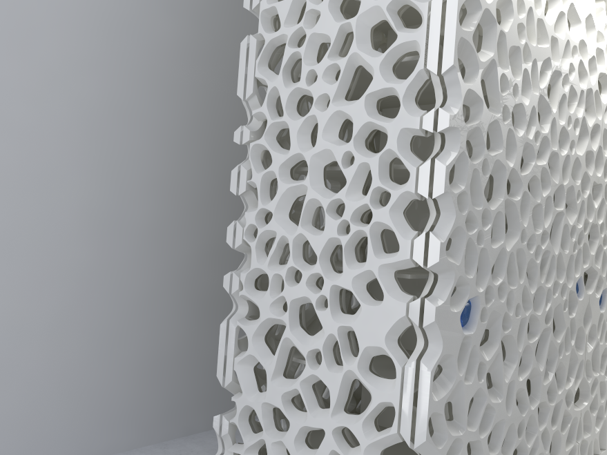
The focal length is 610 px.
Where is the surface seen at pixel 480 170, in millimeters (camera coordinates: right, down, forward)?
(766, -245, 2654)

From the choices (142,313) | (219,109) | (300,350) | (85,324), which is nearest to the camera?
(300,350)

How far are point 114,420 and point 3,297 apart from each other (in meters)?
1.11

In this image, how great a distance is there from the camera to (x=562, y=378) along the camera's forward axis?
144 inches

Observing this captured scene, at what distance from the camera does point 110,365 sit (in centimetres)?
390

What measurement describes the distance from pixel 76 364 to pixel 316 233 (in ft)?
6.12

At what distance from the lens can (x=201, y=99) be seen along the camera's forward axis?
4361 millimetres

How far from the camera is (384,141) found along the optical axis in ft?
12.3

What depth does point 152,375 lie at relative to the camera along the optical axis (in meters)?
4.15

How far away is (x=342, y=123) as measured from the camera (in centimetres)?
293

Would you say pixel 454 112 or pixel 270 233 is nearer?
pixel 454 112

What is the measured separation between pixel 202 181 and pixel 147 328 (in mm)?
1099

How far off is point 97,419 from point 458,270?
2554 mm

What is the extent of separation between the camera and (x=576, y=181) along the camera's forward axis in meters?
3.69

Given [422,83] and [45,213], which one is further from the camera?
[45,213]

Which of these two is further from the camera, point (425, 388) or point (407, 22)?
point (407, 22)

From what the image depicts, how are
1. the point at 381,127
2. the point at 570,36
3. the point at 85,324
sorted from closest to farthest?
1. the point at 381,127
2. the point at 570,36
3. the point at 85,324

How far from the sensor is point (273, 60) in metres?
3.21

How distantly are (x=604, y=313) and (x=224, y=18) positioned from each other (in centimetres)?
341

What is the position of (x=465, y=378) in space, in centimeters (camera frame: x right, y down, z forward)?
(72, 67, 271)

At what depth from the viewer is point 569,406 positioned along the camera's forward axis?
3.77m

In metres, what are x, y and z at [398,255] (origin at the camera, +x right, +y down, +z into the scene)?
(0.40, 0.12, 2.54)

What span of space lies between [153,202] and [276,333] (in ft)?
4.15
